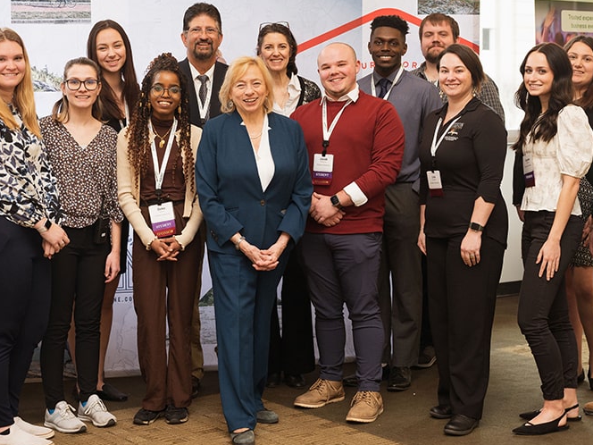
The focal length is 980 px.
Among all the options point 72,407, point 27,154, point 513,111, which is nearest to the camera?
point 27,154

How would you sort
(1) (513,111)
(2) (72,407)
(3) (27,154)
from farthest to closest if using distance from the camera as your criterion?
1. (1) (513,111)
2. (2) (72,407)
3. (3) (27,154)

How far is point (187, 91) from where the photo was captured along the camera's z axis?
14.1 feet

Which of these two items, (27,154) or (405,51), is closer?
(27,154)

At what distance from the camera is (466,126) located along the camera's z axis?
13.0 ft

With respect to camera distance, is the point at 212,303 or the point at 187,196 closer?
the point at 187,196

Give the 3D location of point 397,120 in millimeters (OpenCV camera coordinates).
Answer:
(446, -451, 4322)

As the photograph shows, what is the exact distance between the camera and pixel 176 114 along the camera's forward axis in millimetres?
4208

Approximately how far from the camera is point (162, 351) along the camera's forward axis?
4245 mm

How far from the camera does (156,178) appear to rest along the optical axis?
415 cm

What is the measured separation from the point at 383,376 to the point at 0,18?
8.78 feet

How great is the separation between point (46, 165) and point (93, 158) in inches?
12.2

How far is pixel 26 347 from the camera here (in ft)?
12.7

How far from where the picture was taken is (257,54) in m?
4.91

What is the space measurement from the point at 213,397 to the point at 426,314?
1388mm

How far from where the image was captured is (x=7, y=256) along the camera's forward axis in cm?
363

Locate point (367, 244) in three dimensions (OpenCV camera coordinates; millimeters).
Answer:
(309, 95, 4285)

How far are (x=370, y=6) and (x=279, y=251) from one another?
1.82 metres

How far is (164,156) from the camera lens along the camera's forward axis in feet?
13.6

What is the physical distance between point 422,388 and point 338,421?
762 mm

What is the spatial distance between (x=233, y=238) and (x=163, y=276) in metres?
0.44

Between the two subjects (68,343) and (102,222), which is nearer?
(102,222)

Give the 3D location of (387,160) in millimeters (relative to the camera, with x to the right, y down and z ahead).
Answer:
(393, -269, 4257)
